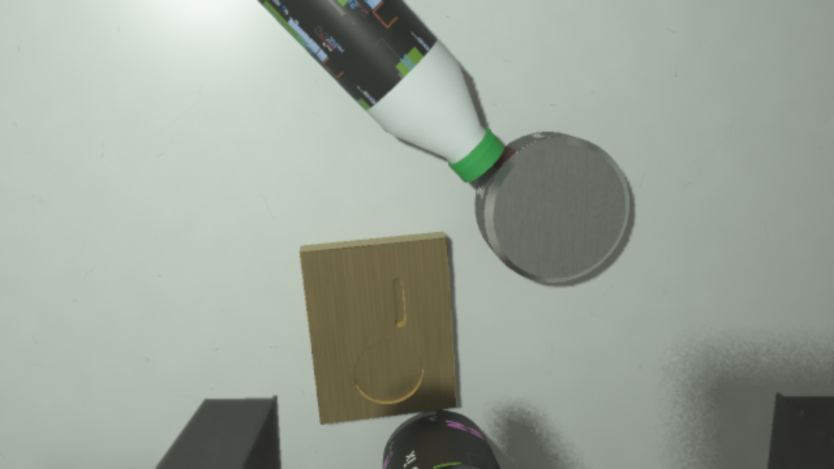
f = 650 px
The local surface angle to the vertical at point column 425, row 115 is 64°.
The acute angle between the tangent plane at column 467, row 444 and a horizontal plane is 89°.
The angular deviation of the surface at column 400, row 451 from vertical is 2°.
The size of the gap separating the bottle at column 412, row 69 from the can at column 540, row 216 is 0.007 meters.
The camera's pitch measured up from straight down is 16°.
